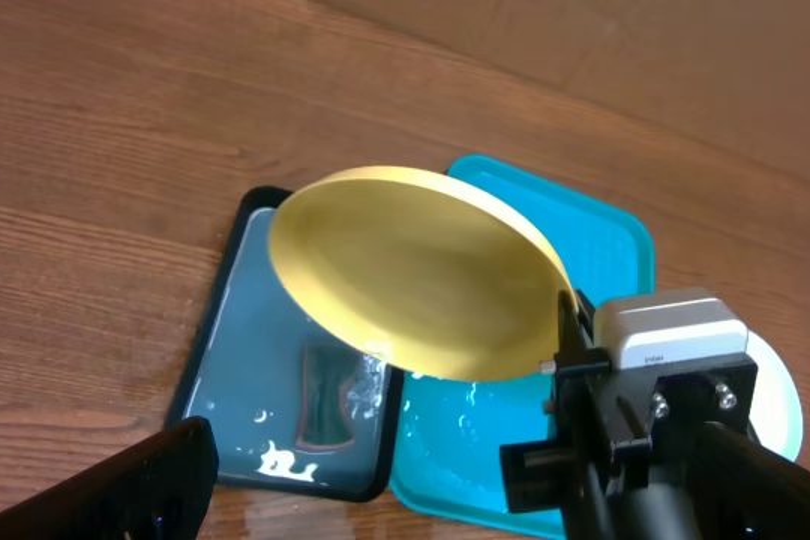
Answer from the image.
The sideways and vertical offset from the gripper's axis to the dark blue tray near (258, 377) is 18 centimetres left and 21 centimetres down.
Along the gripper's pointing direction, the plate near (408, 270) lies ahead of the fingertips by 20 centimetres.
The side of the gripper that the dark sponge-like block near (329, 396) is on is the left.
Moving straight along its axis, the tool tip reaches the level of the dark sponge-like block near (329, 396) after 29 centimetres.
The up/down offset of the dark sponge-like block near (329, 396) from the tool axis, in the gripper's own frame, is 23 centimetres down.
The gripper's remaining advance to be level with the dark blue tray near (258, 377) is 28 centimetres.
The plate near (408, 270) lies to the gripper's left.
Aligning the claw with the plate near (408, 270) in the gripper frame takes 3 centimetres left and 6 centimetres down.
